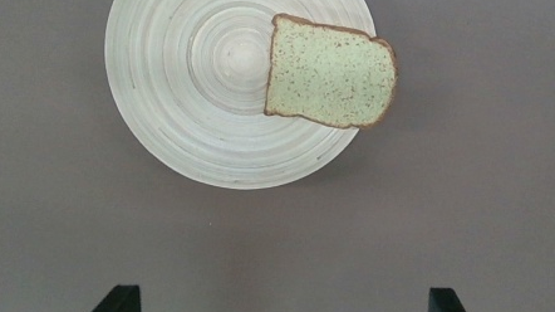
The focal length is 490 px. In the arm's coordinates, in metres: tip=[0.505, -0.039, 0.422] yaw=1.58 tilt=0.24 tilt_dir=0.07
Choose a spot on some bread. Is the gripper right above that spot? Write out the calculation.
Bread: pixel (332, 74)
Spot straight below the gripper: (302, 56)
Offset right in the image: about 0.032 m
Offset up in the image: about -0.019 m
Image right, in the arm's axes = (cos(yaw), sin(yaw)) = (cos(1.58), sin(1.58)) = (-0.009, 1.000)
Image up, in the arm's axes = (-sin(yaw), cos(yaw)) = (-1.000, -0.009)
Move = offset right * image right + offset up * image up = 0.032 * (-0.009, 1.000) + (-0.019) * (-1.000, -0.009) = (0.019, 0.032) m
Goal = tip + move = (0.505, -0.039) + (0.019, 0.032) = (0.524, -0.007) m
Length of the move = sqrt(0.019^2 + 0.032^2) = 0.037 m
Lined up (within 0.02 m)? 0.037 >= 0.02, so no
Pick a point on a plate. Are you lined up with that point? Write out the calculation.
Plate: pixel (195, 6)
Spot straight below the gripper: (302, 56)
Offset right in the image: about -0.117 m
Offset up in the image: about 0.053 m
Image right, in the arm's axes = (cos(yaw), sin(yaw)) = (cos(1.58), sin(1.58)) = (-0.009, 1.000)
Image up, in the arm's axes = (-sin(yaw), cos(yaw)) = (-1.000, -0.009)
Move = offset right * image right + offset up * image up = -0.117 * (-0.009, 1.000) + 0.053 * (-1.000, -0.009) = (-0.052, -0.117) m
Goal = tip + move = (0.505, -0.039) + (-0.052, -0.117) = (0.453, -0.156) m
Length of the move = sqrt((-0.052)^2 + (-0.117)^2) = 0.128 m
Lined up (within 0.02 m)? 0.128 >= 0.02, so no
